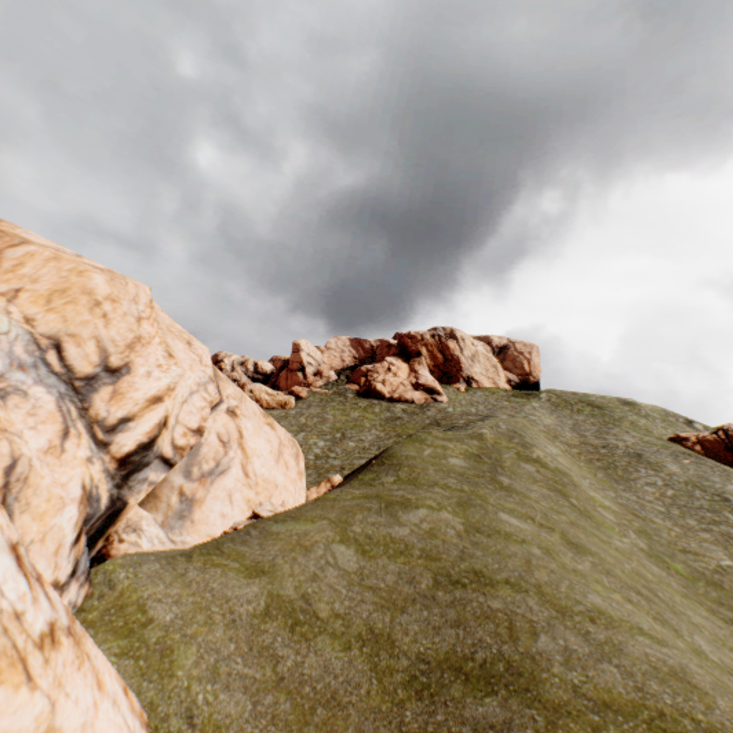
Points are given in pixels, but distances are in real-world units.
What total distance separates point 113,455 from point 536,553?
40.5 ft

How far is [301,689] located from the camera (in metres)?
8.77

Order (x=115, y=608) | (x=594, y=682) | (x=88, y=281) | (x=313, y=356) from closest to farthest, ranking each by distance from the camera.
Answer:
(x=594, y=682)
(x=115, y=608)
(x=88, y=281)
(x=313, y=356)

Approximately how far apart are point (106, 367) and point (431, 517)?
1106cm

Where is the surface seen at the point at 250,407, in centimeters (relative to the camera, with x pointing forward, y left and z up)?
(2008, 521, -180)

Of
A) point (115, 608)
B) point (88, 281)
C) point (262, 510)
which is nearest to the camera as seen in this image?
point (115, 608)

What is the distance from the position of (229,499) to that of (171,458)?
4555mm

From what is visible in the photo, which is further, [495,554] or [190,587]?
[495,554]

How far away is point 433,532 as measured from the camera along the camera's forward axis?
1457cm

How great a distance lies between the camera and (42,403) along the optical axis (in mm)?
9058

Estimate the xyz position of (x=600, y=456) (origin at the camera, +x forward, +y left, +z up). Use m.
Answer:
(40.37, -21.35, -8.18)

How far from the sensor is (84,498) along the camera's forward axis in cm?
929

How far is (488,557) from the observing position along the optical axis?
523 inches

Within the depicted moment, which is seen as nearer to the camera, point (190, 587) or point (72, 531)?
point (72, 531)

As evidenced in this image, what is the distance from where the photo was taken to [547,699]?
8080mm

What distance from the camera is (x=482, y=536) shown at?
48.3ft

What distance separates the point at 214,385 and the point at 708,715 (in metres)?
14.8

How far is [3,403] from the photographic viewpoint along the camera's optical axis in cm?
827

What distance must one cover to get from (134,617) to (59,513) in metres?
2.63

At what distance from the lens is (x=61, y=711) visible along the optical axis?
17.9 feet

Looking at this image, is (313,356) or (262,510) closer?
(262,510)

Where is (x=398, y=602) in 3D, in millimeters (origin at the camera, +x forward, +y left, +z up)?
(11240, -814, -5810)

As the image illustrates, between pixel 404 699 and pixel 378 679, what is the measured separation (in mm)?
642
